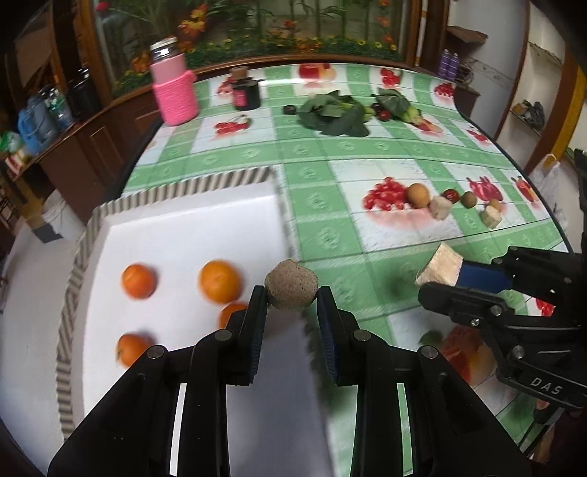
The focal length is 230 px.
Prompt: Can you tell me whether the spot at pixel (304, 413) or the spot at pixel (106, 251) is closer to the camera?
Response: The spot at pixel (304, 413)

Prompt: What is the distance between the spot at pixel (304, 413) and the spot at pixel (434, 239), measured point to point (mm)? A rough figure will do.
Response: Around 206 mm

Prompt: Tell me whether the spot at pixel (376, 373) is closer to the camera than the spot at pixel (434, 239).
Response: Yes

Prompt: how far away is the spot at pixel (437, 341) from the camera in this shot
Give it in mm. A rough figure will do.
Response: Around 145 mm

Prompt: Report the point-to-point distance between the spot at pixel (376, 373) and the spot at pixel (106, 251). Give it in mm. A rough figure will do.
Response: Around 283 mm

